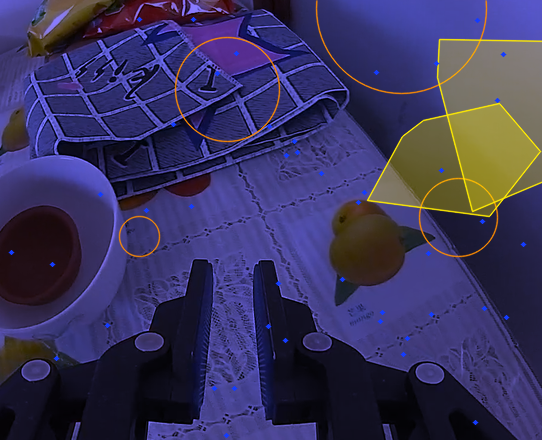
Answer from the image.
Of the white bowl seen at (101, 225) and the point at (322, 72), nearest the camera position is the white bowl seen at (101, 225).
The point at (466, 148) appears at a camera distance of 34.6 cm.
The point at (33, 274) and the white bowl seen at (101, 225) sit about 5.4 cm from each other.
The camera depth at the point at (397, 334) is 20.9 cm.
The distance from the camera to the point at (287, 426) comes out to 18.3 cm.
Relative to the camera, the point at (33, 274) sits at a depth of 18.8 cm.
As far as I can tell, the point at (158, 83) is 29.5 cm from the camera.
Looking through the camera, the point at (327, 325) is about 21.4 cm away.
